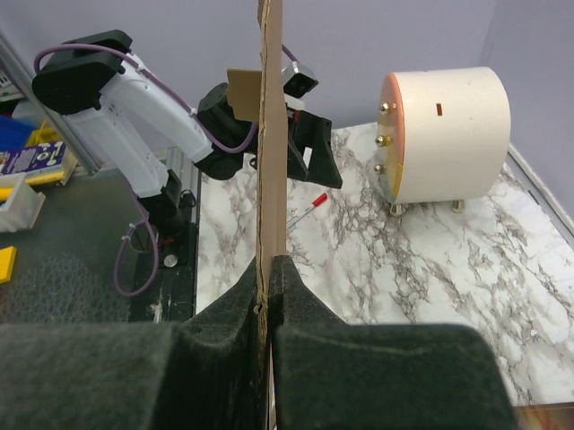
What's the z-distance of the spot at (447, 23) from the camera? 79.8 cm
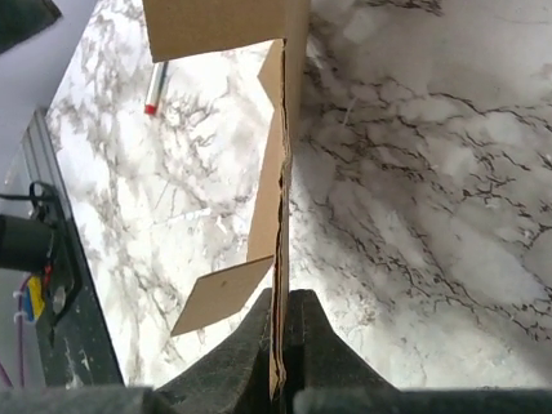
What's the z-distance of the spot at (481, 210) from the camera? 23.4 cm
